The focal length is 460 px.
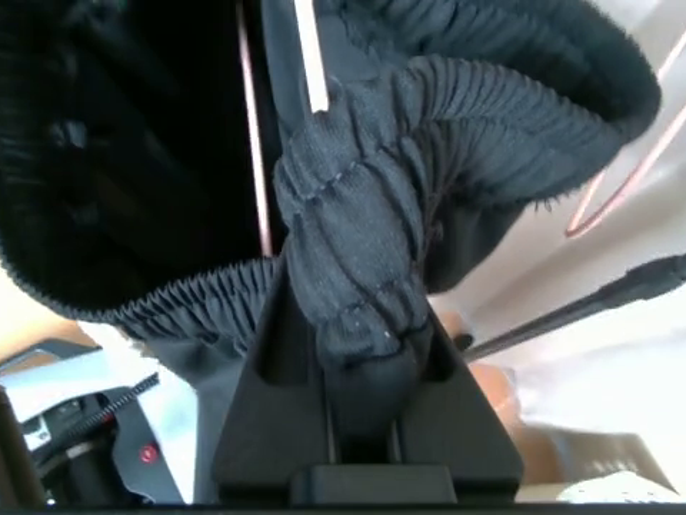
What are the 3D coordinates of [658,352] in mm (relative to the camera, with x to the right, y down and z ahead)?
(520, 158, 806)

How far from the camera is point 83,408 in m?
0.835

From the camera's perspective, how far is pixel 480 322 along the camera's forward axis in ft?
3.987

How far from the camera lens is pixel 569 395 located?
1078 millimetres

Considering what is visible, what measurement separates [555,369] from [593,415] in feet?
0.383

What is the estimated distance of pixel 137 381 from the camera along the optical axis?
856 millimetres

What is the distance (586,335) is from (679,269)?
55.5 centimetres

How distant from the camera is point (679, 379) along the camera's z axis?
2.579 ft

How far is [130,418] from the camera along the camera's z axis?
843 millimetres

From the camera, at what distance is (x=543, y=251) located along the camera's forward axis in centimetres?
88.2

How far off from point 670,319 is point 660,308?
23 millimetres

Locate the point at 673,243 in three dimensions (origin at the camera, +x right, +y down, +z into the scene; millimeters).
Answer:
(419, -17, 621)

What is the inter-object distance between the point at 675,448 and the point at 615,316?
0.271 meters

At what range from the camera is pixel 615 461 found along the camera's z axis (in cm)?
104.6

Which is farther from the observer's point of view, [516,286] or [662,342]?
[516,286]

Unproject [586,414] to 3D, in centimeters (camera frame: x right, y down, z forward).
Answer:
(53.1, 34.4, 105.3)

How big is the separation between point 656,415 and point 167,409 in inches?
35.63

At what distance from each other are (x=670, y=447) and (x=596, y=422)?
15.9 centimetres

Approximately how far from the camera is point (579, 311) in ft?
1.903
